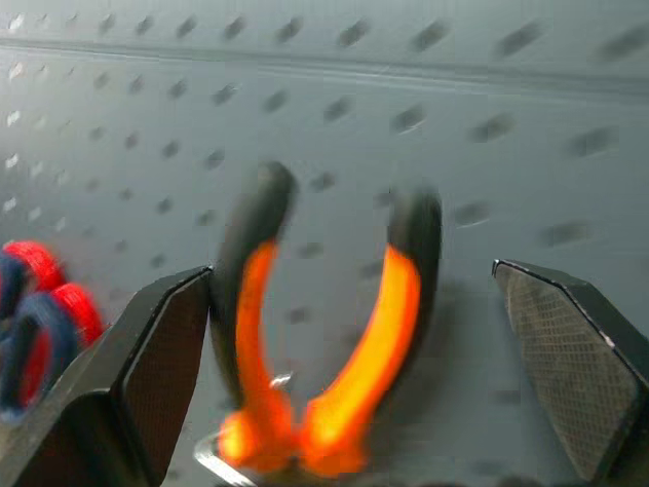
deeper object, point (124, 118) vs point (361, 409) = point (124, 118)
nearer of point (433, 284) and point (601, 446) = point (601, 446)
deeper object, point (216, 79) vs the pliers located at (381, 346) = point (216, 79)
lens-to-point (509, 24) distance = 0.103 meters
